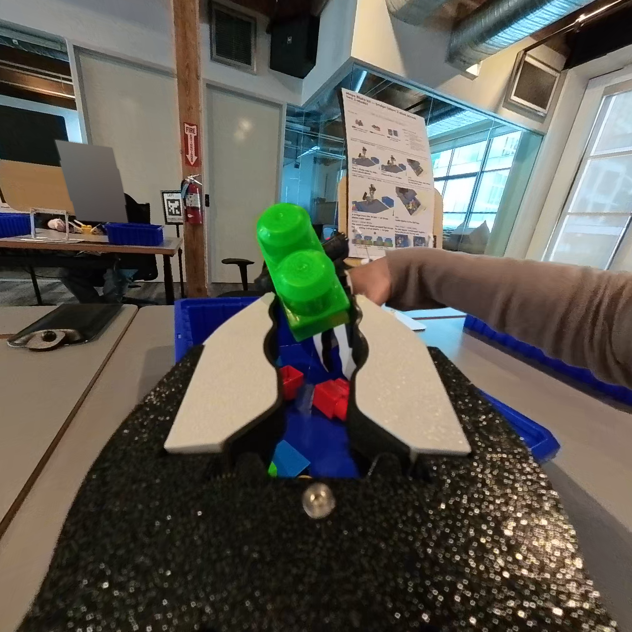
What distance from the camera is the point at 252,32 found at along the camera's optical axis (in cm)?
303.1

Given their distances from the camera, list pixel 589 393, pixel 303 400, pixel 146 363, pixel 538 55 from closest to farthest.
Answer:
pixel 303 400, pixel 146 363, pixel 589 393, pixel 538 55

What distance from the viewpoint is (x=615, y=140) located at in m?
3.200

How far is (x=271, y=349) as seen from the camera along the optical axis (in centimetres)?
9.7

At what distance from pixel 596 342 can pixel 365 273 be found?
242 millimetres

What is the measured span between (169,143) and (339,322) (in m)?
4.057

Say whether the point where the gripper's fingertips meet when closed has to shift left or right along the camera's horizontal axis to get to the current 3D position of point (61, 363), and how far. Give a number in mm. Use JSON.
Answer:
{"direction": "left", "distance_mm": 382}

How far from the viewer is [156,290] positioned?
3290 mm

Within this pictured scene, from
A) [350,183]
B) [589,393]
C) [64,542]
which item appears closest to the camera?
[64,542]

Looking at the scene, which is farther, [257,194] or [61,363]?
[257,194]

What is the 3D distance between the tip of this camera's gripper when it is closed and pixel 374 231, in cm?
60.5

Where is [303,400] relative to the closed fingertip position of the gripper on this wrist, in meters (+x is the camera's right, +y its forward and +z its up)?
(-0.018, 0.234, -0.129)

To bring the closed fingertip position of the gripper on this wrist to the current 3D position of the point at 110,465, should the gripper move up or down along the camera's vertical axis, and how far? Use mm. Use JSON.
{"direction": "down", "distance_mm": 42}

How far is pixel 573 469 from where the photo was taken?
31.7 centimetres

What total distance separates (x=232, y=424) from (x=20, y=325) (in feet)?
2.233

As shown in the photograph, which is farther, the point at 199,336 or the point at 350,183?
the point at 350,183

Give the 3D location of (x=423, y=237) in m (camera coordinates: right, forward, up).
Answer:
(0.306, 0.754, 0.222)

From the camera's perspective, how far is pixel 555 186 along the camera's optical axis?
3.671 meters

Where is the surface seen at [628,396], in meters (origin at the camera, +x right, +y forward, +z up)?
(0.546, 0.463, -0.141)

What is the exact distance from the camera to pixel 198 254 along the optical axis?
2445 mm

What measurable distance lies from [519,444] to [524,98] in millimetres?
4758

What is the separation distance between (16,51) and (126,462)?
15.176 feet

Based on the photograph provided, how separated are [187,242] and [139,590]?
8.830 ft

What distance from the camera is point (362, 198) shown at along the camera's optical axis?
0.670 meters

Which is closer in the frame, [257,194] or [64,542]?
[64,542]

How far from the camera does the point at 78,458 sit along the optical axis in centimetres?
26.1

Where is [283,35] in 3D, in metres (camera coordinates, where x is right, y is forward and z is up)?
(-0.373, 3.019, 3.194)
